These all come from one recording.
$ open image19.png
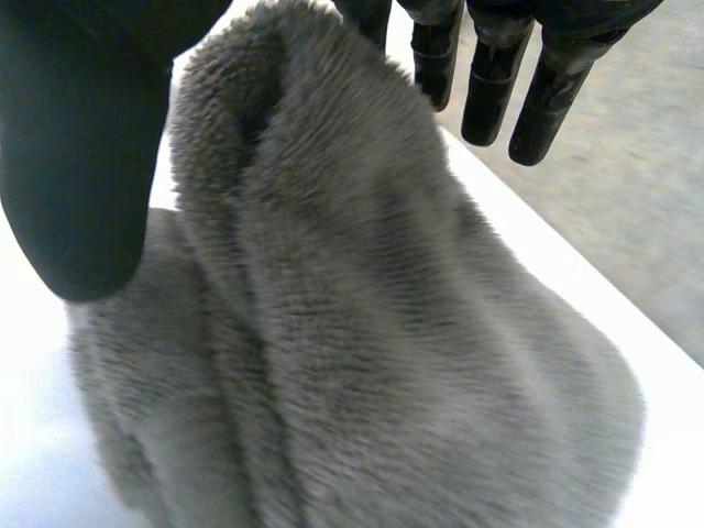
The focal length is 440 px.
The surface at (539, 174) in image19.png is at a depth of 67.8 cm.
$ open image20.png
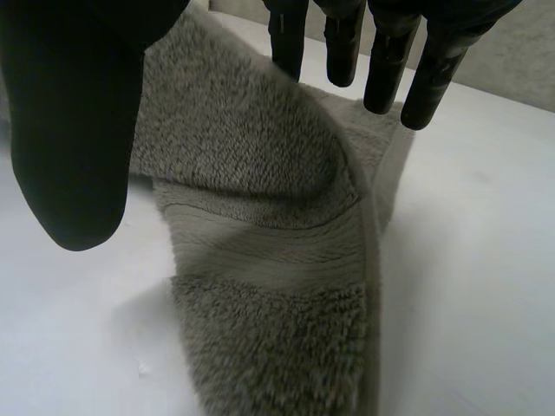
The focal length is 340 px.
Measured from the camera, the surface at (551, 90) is 49.0 cm away.
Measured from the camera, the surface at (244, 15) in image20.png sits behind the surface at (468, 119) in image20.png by 39.8 cm.
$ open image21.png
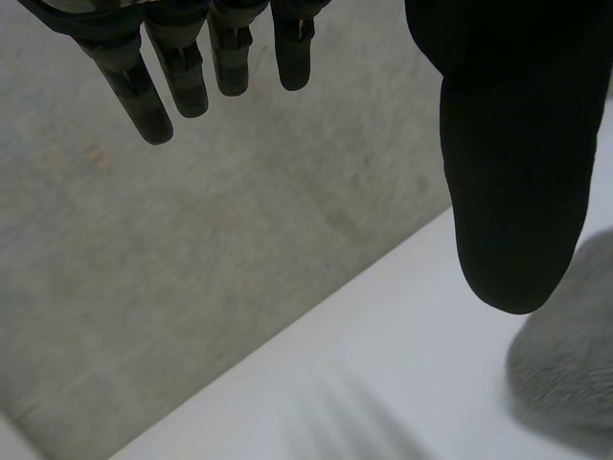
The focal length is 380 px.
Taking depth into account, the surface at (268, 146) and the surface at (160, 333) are 35.9 cm apart.
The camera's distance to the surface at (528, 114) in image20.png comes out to 44.8 cm.
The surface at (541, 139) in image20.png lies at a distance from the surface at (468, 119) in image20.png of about 8.1 cm.
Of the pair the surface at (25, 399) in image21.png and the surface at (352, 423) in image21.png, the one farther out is the surface at (25, 399) in image21.png.
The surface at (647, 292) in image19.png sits 56.0 cm from the camera.
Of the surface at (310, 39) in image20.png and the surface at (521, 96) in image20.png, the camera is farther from the surface at (310, 39) in image20.png.
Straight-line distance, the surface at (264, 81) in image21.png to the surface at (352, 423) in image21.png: 53.3 cm.
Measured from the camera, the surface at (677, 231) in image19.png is 54.0 cm away.
